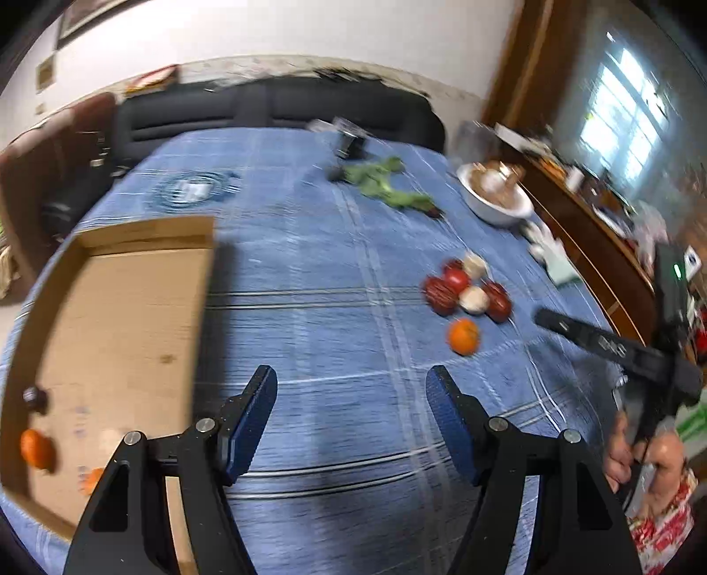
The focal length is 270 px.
> Tell me the distance from the viewpoint to the point at (309, 230). Answer in mm. Just the number.
308
> What's the range from the camera to the point at (527, 209) (mm)? Just the number.
393
> How far back from the lens is the point at (163, 132) (mm)? Just the number.
932
> The point at (355, 373) vs the point at (458, 119): is the first one nearer the camera?
Yes
> Report the point-to-point distance between the point at (458, 119) and the point at (379, 86). Answer in mm. Just the number.
540
> What's the distance between the point at (355, 373) and the point at (277, 102) (mm)? Just the number.
1288
> In this photo, does the point at (379, 86) lie less than 770 mm from the point the shot was taken from?
No
